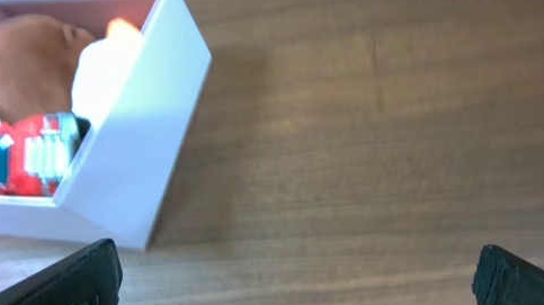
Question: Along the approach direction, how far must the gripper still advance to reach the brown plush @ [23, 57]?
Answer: Looks like 20.5 cm.

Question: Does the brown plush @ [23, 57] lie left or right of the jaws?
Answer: Confirmed: left.

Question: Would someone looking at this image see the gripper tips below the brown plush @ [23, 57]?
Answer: Yes.

